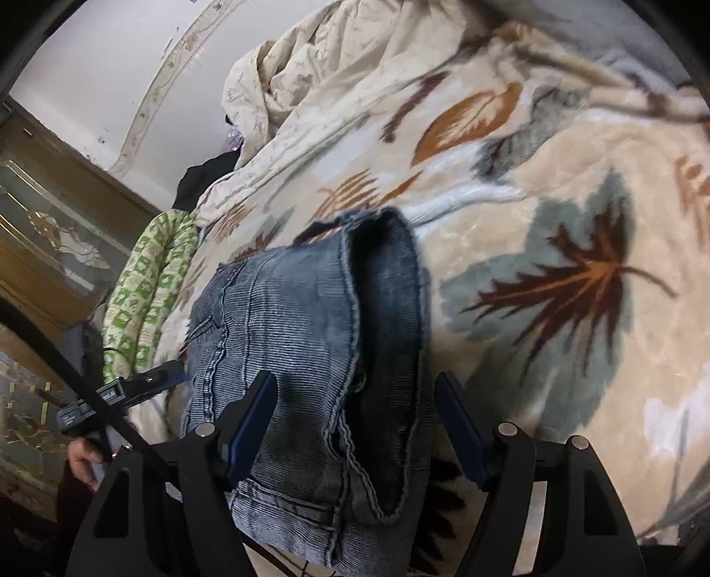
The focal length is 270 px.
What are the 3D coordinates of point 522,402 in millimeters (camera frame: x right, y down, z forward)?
(78, 46, 103)

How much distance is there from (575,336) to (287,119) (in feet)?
2.10

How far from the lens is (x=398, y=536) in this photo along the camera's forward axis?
0.09 metres

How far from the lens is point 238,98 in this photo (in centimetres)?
44.9

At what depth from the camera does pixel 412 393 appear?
0.387 feet

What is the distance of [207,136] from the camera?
832 mm

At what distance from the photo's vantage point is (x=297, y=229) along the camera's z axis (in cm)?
31.4

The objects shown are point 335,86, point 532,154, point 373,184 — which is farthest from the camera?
point 335,86

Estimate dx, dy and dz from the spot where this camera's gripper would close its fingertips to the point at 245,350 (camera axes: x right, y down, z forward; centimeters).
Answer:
(-6.1, -1.1, 1.1)

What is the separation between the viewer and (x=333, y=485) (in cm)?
9.9

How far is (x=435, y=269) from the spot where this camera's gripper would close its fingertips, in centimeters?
8.2

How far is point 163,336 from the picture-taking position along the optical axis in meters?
0.46

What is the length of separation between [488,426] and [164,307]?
0.64m

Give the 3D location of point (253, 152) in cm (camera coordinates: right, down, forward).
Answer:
(-24.6, -36.7, 54.7)

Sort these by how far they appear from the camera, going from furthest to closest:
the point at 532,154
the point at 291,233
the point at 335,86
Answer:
the point at 335,86 > the point at 291,233 > the point at 532,154

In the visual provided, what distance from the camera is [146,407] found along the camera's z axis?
399 millimetres

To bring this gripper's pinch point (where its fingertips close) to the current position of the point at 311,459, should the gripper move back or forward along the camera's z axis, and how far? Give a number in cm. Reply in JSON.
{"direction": "back", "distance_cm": 2.2}

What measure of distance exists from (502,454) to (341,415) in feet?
0.22

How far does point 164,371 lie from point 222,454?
20.9cm

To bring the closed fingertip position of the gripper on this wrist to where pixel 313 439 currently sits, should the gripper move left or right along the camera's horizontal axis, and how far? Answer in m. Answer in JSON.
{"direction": "left", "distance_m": 0.020}

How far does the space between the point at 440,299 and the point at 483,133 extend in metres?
0.19

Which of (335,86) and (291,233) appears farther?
(335,86)

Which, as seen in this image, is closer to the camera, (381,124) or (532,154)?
(532,154)

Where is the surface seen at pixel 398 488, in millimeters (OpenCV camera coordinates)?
(19, 80, 97)

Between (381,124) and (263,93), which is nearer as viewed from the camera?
(381,124)

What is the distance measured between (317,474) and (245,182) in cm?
61.3

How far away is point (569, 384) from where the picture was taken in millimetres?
91
